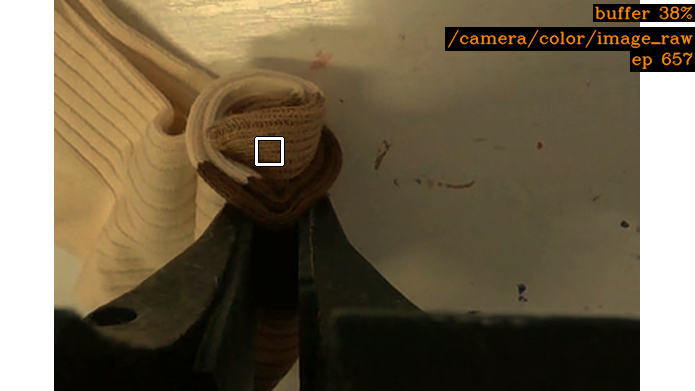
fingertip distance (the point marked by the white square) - 0.023 meters
